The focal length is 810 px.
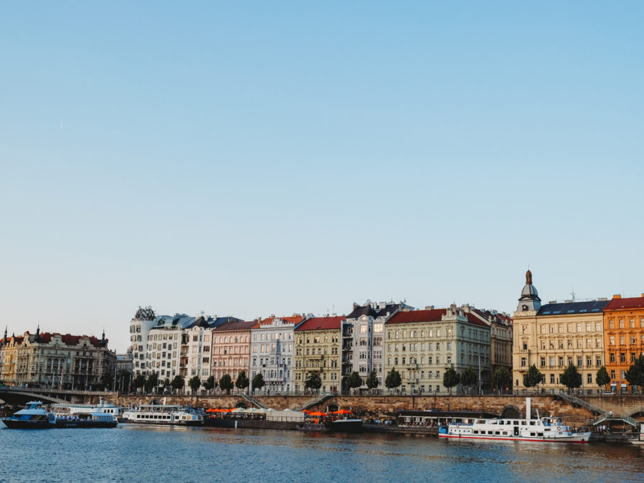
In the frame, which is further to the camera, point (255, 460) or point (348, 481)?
point (255, 460)

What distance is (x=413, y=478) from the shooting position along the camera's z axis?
2567 inches

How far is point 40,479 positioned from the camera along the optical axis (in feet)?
208

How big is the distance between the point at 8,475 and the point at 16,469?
4.01m

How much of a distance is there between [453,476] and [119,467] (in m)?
29.6

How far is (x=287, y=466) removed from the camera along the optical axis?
72.7 metres

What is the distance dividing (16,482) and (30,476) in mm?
3807

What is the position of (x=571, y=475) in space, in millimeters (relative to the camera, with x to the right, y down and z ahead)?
(20165, 18924, 65638)

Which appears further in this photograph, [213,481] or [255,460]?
[255,460]

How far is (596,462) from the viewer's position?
7422 centimetres

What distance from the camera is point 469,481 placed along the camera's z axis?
63.6 m

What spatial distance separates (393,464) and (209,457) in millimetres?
18530

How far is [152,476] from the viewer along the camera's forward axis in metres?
66.2

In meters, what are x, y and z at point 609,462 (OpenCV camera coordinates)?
(25.93, 20.01, 73.41)

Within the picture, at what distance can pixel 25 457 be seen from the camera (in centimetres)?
7944

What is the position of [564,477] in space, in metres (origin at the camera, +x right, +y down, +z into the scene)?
(19.31, 18.82, 64.70)

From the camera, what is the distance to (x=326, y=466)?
239 feet

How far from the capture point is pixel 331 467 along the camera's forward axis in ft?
238

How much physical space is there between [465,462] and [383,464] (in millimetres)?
8201

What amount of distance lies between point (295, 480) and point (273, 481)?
1.87 m
